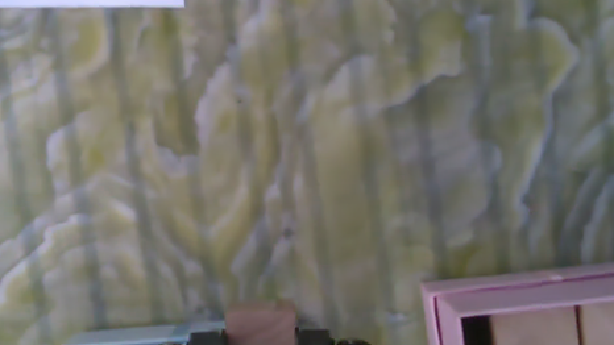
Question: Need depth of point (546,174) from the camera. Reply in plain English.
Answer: Relative to the camera, point (546,174) sits at a depth of 41 centimeters.

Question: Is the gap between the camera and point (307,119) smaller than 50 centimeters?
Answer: Yes.

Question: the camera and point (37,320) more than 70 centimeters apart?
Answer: No.

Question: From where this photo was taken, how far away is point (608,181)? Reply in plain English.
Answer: The camera sees point (608,181) at a depth of 41 centimeters.

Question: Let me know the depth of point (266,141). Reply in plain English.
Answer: In this image, the depth of point (266,141) is roughly 40 centimeters.

